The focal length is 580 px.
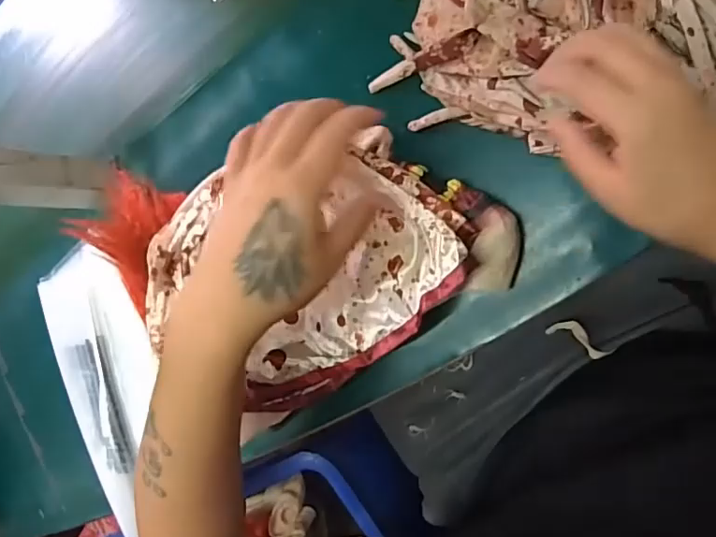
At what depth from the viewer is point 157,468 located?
0.345 m

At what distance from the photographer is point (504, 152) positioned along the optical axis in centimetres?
44.0

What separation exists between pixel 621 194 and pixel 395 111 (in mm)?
234

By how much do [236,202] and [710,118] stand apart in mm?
265

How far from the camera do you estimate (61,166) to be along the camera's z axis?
49.2cm

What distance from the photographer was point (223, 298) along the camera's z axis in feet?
1.022

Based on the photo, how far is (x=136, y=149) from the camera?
57.5 cm

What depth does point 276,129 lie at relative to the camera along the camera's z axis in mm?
325

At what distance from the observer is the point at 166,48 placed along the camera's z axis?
0.558 metres

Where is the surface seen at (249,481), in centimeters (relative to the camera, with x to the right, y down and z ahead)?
(-13.0, 25.8, 65.6)

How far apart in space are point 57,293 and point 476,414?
0.484 meters

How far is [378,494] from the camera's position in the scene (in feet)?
2.018

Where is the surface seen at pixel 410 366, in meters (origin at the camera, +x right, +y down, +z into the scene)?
(0.043, 0.081, 0.474)

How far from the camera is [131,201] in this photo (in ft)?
1.566

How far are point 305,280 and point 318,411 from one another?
9.19 inches

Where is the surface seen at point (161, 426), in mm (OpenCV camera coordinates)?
(-122, 101, 339)
